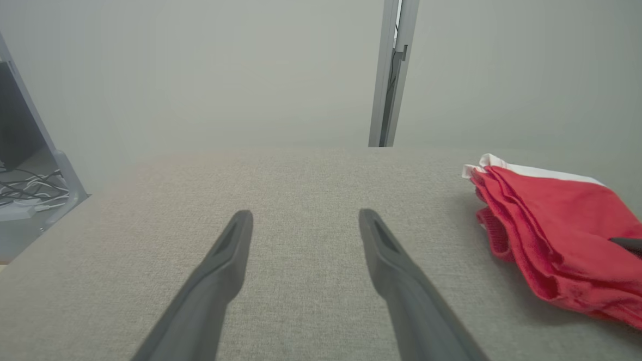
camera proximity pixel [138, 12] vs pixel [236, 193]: pixel [236, 193]
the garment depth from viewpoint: 0.193 m
